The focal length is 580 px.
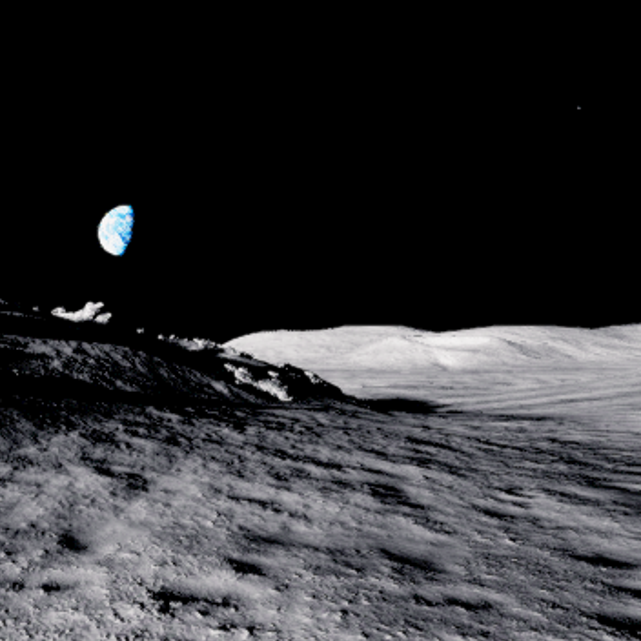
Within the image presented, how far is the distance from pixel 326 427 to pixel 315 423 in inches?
47.3

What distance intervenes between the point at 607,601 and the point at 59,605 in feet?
17.5

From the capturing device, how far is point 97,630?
465cm

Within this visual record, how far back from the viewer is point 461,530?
8324 mm

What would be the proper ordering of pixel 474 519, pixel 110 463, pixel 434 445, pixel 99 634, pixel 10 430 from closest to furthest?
pixel 99 634, pixel 474 519, pixel 110 463, pixel 10 430, pixel 434 445

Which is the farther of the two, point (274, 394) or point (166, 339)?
point (166, 339)

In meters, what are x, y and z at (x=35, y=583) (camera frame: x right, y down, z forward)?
(-3.02, 2.81, 5.67)

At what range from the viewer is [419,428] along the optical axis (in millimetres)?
22928

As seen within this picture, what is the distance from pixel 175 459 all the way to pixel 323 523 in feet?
16.7

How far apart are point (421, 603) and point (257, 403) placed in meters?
22.5

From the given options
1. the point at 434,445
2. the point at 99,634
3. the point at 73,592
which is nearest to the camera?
the point at 99,634

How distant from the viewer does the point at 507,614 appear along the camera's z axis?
17.4 feet

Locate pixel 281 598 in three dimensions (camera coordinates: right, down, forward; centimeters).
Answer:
(-39, 267, 533)

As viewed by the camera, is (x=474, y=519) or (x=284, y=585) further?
(x=474, y=519)

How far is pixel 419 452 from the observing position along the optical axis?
50.5 ft

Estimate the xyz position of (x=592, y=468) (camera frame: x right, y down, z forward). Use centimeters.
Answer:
(611, 350, 1375)

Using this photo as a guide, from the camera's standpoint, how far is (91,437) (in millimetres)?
13768

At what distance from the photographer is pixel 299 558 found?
21.9 ft

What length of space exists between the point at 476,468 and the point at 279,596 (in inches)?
355

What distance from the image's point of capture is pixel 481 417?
33.7 meters

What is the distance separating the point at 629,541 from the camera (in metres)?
8.13

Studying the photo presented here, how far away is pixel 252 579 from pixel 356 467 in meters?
7.02

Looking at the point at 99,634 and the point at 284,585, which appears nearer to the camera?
the point at 99,634
